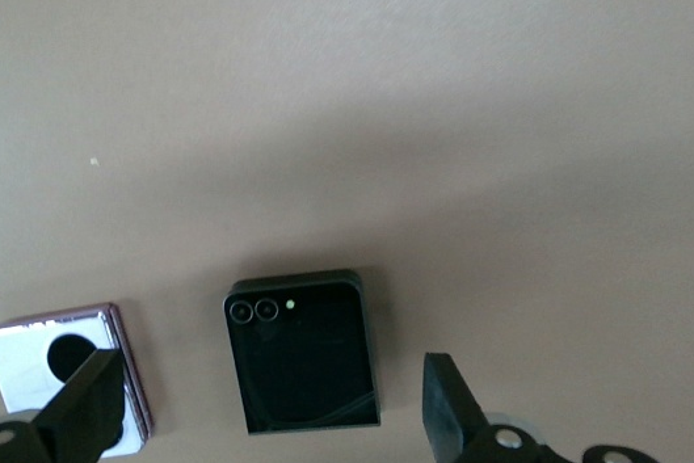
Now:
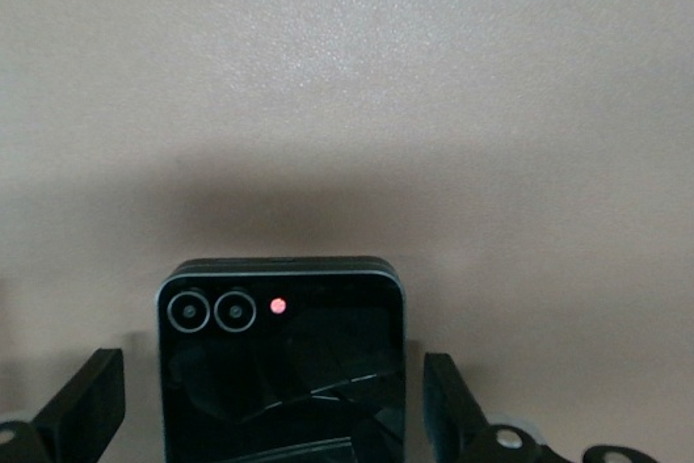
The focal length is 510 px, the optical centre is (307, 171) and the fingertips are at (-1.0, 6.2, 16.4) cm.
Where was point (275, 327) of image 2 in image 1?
[290, 316]
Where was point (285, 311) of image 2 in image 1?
[294, 307]
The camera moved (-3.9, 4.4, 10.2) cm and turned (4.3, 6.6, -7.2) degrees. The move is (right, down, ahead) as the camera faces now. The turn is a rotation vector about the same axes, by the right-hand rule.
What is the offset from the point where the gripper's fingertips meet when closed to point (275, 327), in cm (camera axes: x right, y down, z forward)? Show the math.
Match in image 1: (290, 316)
Lens distortion: small
Without the rotation = (290, 316) rotated by (-4.3, -6.6, 7.2) degrees = (208, 353)
Disparity in x = 208 - 275 = -67 px
Pixels from centre = 208 - 307 = -99 px
Depth = (focal length * move right - pixels from centre * move ahead) / disparity = (510 * (-3.9) - (-99) * 10.2) / (-67) = (-1989 - (-1009.8)) / (-67) = -979.2 / (-67) = 14.6 cm
Right of the camera = (x - centre x) * depth / focal length = (275 - 307) * 14.6 / 510 = -0.9 cm
Down from the camera = (y - centre y) * depth / focal length = (327 - 171) * 14.6 / 510 = 4.5 cm
Offset = (right, down, depth) - fingertips = (-0.9, 4.5, 14.6) - (-1.0, 6.2, 16.4) = (0.1, -1.7, -1.8) cm
Would closing now pinch that exact spot? no
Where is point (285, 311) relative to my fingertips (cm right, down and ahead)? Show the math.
Match in image 1: (294, 307)
Lens distortion: small
Without the rotation = (294, 307) rotated by (-4.3, -6.6, 7.2) degrees = (214, 344)
Disparity in x = 214 - 285 = -71 px
Pixels from centre = 214 - 307 = -93 px
Depth = (focal length * move right - pixels from centre * move ahead) / disparity = (510 * (-3.9) - (-93) * 10.2) / (-71) = (-1989 - (-948.6)) / (-71) = -1040.4 / (-71) = 14.7 cm
Right of the camera = (x - centre x) * depth / focal length = (285 - 307) * 14.7 / 510 = -0.6 cm
Down from the camera = (y - centre y) * depth / focal length = (311 - 171) * 14.7 / 510 = 4.0 cm
Offset = (right, down, depth) - fingertips = (-0.6, 4.0, 14.7) - (-1.0, 6.2, 16.4) = (0.4, -2.2, -1.7) cm
Would closing now pinch that exact spot? no
